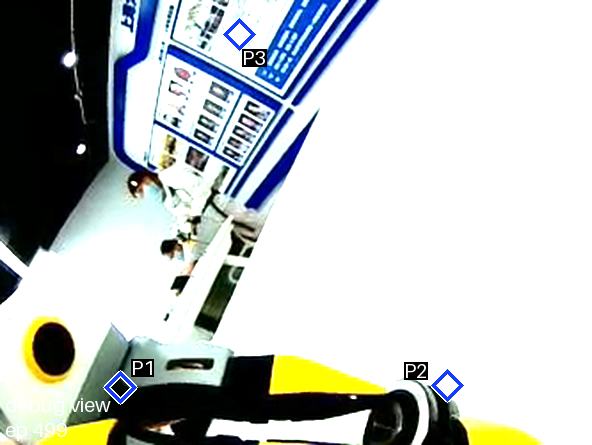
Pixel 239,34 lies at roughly 2.382m from the camera.
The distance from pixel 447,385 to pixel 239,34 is 2.680m.
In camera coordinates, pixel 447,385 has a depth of 0.134m.
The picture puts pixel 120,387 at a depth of 0.154m.
